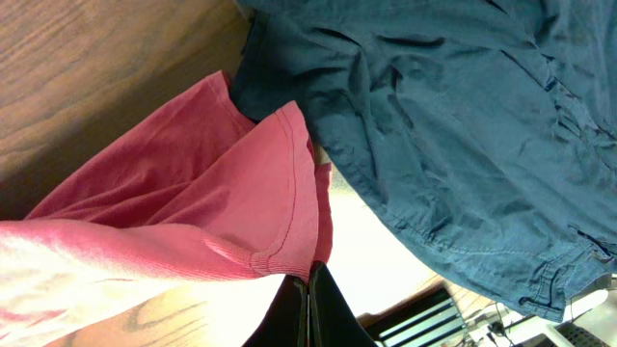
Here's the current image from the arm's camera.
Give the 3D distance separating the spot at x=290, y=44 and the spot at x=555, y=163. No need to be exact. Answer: The Euclidean distance from the spot at x=290, y=44 to the spot at x=555, y=163 measures 25 cm.
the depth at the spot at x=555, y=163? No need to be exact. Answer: Seen from the camera, the spot at x=555, y=163 lies at a depth of 25 cm.
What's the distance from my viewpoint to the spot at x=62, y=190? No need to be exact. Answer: The spot at x=62, y=190 lies at roughly 31 cm from the camera.
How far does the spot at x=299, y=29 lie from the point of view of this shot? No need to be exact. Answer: Measured from the camera, the spot at x=299, y=29 is 28 cm away.
